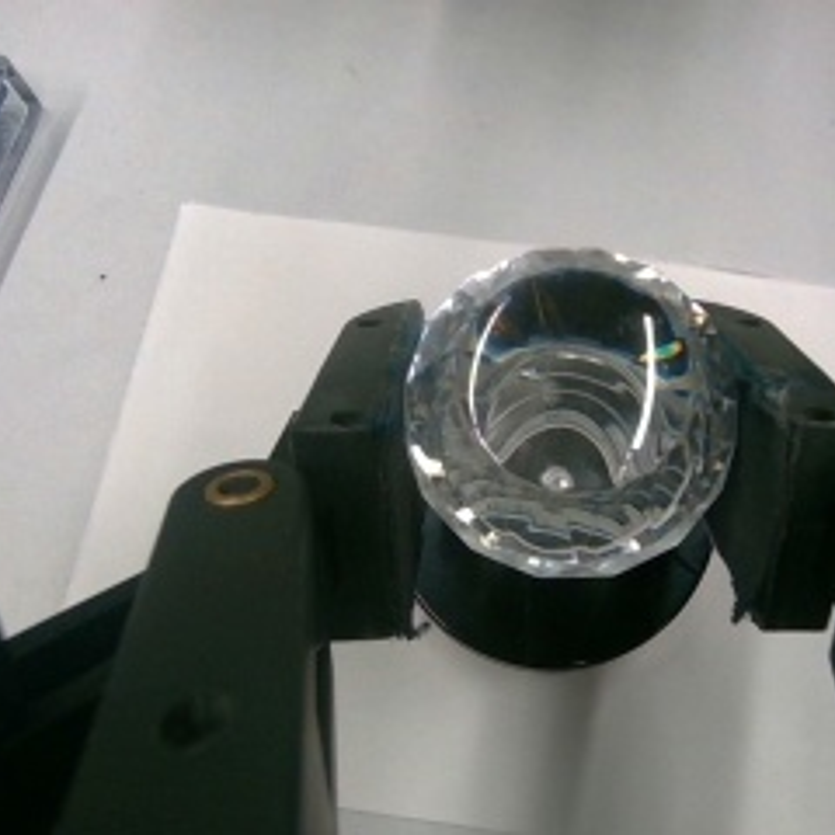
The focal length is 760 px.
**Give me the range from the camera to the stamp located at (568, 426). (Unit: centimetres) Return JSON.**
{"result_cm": 9.4}

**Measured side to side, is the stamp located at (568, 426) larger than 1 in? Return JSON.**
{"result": true}

